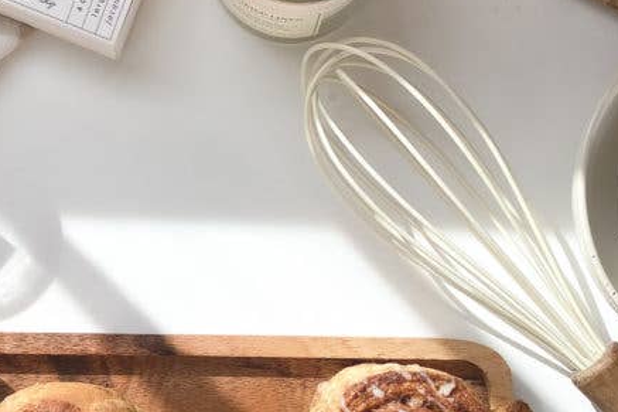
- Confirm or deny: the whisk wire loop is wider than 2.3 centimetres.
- Yes
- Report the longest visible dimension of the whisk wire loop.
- 16.1 centimetres
